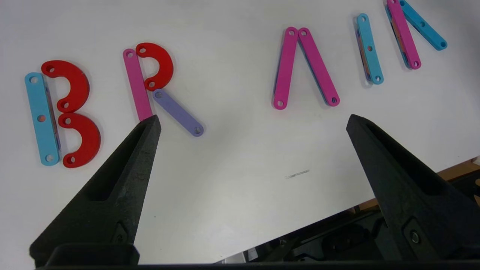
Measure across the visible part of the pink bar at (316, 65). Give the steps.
True size ~ 13.2 cm
Edges: (300, 28), (335, 105)
Size in the image = sqrt((335 - 300)**2 + (105 - 28)**2) = 85 px
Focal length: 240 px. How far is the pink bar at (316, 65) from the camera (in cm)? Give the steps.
Depth = focal length * true size / size in the image = 240 * 13.2 / 85 = 37.3 cm
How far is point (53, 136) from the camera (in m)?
0.300
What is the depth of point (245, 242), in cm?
33.1
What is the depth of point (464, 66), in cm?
42.4
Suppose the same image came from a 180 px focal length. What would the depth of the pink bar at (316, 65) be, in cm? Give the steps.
Depth = focal length * true size / size in the image = 180 * 13.2 / 85 = 28.0 cm
